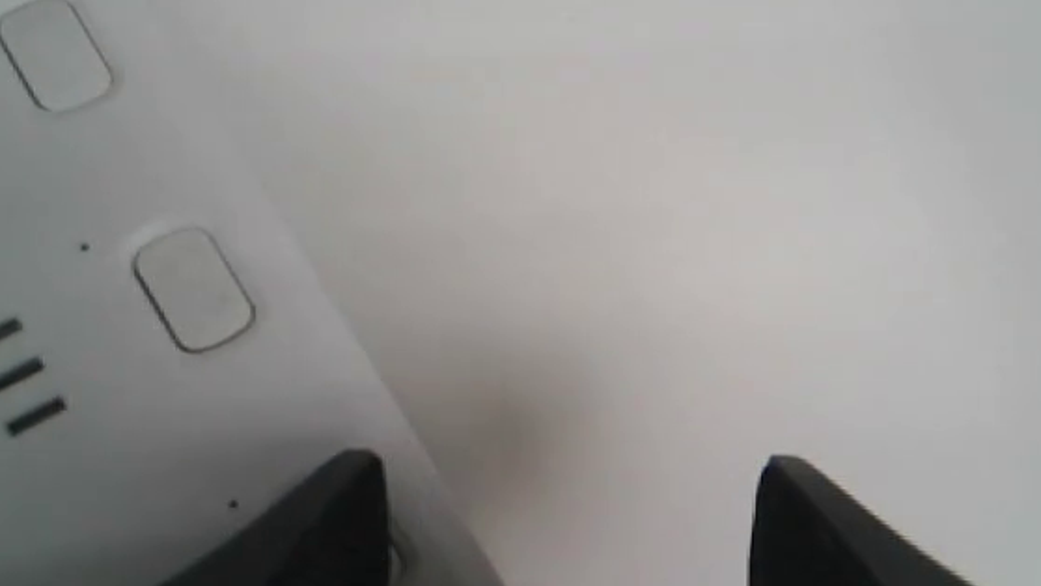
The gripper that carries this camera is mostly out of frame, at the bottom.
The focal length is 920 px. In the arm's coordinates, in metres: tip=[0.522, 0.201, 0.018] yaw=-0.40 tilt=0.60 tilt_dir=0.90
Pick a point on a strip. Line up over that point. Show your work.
Strip: at (133, 465)
Where the gripper would land: (527, 555)
Offset right in the picture: about -0.055 m
Offset up in the picture: about 0.012 m
Picture right, in the arm's axes = (cos(yaw), sin(yaw)) = (cos(-0.40), sin(-0.40)) = (0.921, -0.389)
Picture up, in the arm's axes = (-sin(yaw), cos(yaw)) = (0.389, 0.921)
Move = offset right * picture right + offset up * picture up = -0.055 * (0.921, -0.389) + 0.012 * (0.389, 0.921) = (-0.046, 0.032) m
Target = tip + move = (0.522, 0.201) + (-0.046, 0.032) = (0.476, 0.233) m
Length of the move = sqrt((-0.046)^2 + 0.032^2) = 0.056 m
Lined up before the move (within 0.02 m)? 0.056 >= 0.02, so no
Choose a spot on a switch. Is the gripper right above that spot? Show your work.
Switch: at (196, 290)
Where the gripper would land: (527, 555)
Offset right in the picture: about -0.051 m
Offset up in the picture: about 0.035 m
Picture right, in the arm's axes = (cos(yaw), sin(yaw)) = (cos(-0.40), sin(-0.40)) = (0.921, -0.389)
Picture up, in the arm's axes = (-sin(yaw), cos(yaw)) = (0.389, 0.921)
Move = offset right * picture right + offset up * picture up = -0.051 * (0.921, -0.389) + 0.035 * (0.389, 0.921) = (-0.033, 0.052) m
Target = tip + move = (0.522, 0.201) + (-0.033, 0.052) = (0.489, 0.253) m
Length of the move = sqrt((-0.033)^2 + 0.052^2) = 0.062 m
Lined up (within 0.02 m)? 0.062 >= 0.02, so no
